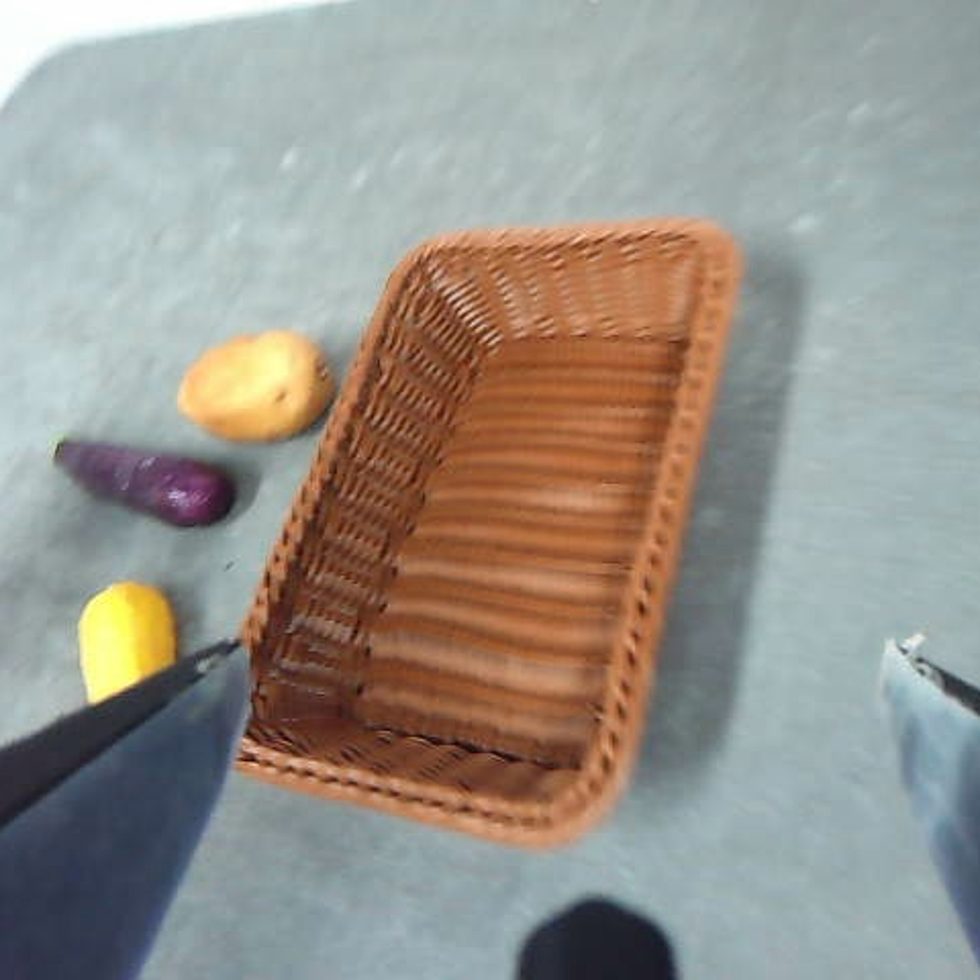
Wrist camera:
- the basket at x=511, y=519 horizontal offset from tool tip: 4 centimetres left
- the basket z distance from camera: 47 centimetres
